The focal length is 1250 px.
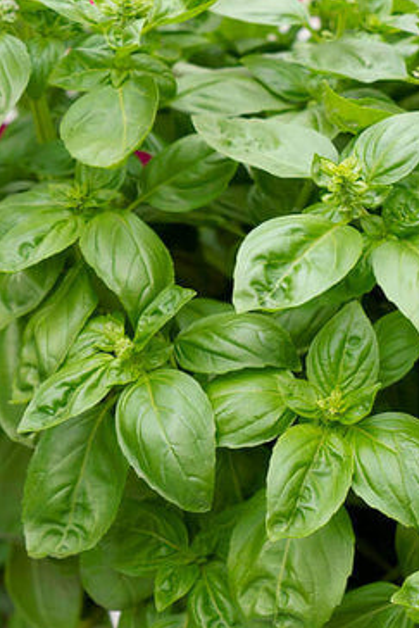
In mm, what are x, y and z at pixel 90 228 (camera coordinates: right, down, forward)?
(-71, -51, 759)

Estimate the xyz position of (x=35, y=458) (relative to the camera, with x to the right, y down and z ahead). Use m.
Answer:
(-0.10, 0.09, 0.75)

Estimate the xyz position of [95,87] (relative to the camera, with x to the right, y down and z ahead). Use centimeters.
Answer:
(-7, -14, 77)

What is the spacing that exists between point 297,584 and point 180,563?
0.12 metres

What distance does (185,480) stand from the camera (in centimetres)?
68

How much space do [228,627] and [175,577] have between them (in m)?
0.05

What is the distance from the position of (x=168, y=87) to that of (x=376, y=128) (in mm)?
162

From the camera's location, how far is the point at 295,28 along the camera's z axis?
0.99 metres

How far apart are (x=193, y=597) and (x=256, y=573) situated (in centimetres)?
8

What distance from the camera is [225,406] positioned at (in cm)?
71

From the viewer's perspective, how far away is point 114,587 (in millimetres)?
841

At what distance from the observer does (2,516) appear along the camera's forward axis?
2.99 feet

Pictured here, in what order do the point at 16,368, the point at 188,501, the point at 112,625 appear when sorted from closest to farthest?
the point at 188,501
the point at 16,368
the point at 112,625

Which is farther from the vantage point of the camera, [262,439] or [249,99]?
[249,99]

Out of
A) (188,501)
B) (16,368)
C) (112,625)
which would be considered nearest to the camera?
(188,501)

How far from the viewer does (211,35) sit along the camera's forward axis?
950 millimetres

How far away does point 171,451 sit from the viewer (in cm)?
68

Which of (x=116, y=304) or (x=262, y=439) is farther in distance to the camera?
(x=116, y=304)

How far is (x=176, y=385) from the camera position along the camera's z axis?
27.7 inches

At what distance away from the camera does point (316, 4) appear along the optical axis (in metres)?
0.90

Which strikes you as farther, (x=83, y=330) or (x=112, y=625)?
(x=112, y=625)

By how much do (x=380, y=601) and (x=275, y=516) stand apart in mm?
135

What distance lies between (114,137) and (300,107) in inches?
7.2
